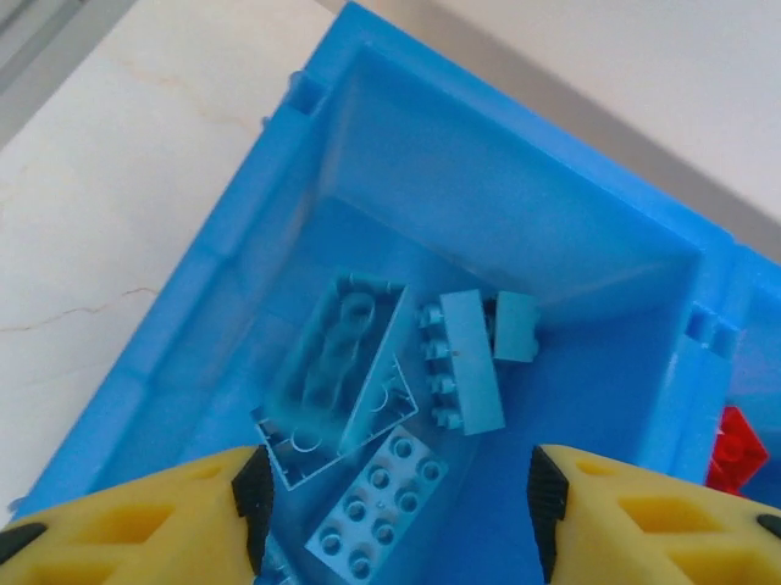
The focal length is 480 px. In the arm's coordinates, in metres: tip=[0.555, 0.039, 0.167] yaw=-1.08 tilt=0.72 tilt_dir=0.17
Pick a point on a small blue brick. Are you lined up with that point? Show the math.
Small blue brick: at (299, 457)
Going straight down, the gripper lands at: (328, 436)
Gap right in the picture ≈ -0.010 m
Gap up in the picture ≈ -0.008 m
Picture right, in the arm's axes = (cos(yaw), sin(yaw)) = (cos(-1.08), sin(-1.08)) = (0.471, -0.882)
Picture up, in the arm's axes = (-sin(yaw), cos(yaw)) = (0.882, 0.471)
Move = gap right × picture right + gap up × picture up = -0.010 × (0.471, -0.882) + (-0.008) × (0.882, 0.471) = (-0.012, 0.005) m
New position = tip + move = (0.555, 0.039) + (-0.012, 0.005) = (0.543, 0.044) m
Distance to move = √((-0.012)² + 0.005²) = 0.013 m
Lined up (within 0.02 m)? 0.013 < 0.02, so yes
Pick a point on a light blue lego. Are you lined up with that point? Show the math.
Light blue lego: at (364, 527)
Going straight down, the gripper lands at: (328, 436)
Gap right in the picture ≈ 0.017 m
Gap up in the picture ≈ -0.038 m
Picture right, in the arm's axes = (cos(yaw), sin(yaw)) = (cos(-1.08), sin(-1.08)) = (0.471, -0.882)
Picture up, in the arm's axes = (-sin(yaw), cos(yaw)) = (0.882, 0.471)
Move = gap right × picture right + gap up × picture up = 0.017 × (0.471, -0.882) + (-0.038) × (0.882, 0.471) = (-0.026, -0.033) m
New position = tip + move = (0.555, 0.039) + (-0.026, -0.033) = (0.529, 0.006) m
Distance to move = √((-0.026)² + (-0.033)²) = 0.042 m
Lined up (within 0.02 m)? 0.042 ≥ 0.02, so no
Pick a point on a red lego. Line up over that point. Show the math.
Red lego: at (738, 456)
Going straight down, the gripper lands at: (328, 436)
Gap right in the picture ≈ 0.213 m
Gap up in the picture ≈ -0.015 m
Picture right, in the arm's axes = (cos(yaw), sin(yaw)) = (cos(-1.08), sin(-1.08)) = (0.471, -0.882)
Picture up, in the arm's axes = (-sin(yaw), cos(yaw)) = (0.882, 0.471)
Move = gap right × picture right + gap up × picture up = 0.213 × (0.471, -0.882) + (-0.015) × (0.882, 0.471) = (0.087, -0.195) m
New position = tip + move = (0.555, 0.039) + (0.087, -0.195) = (0.642, -0.156) m
Distance to move = √(0.087² + (-0.195)²) = 0.214 m
Lined up before the move (within 0.02 m)? 0.214 ≥ 0.02, so no
